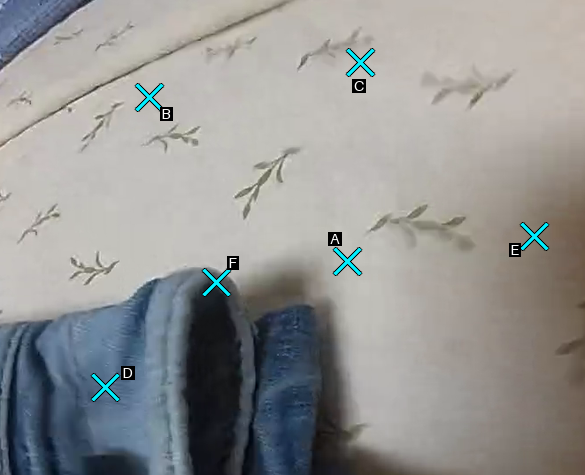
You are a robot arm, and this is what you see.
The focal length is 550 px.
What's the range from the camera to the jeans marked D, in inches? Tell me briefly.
Roughly 4.4 inches.
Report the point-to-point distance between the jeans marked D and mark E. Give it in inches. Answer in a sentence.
The distance is about 4.3 inches.
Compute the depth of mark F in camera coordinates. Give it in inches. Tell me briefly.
About 4.7 inches.
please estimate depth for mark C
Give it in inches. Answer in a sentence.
Its depth is about 6.9 inches.
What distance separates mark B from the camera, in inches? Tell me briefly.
Looks like 8.8 inches.
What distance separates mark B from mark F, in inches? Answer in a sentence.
I get 5.3 inches.
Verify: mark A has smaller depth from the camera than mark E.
no
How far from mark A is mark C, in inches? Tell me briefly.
Straight line: 2.8 inches.
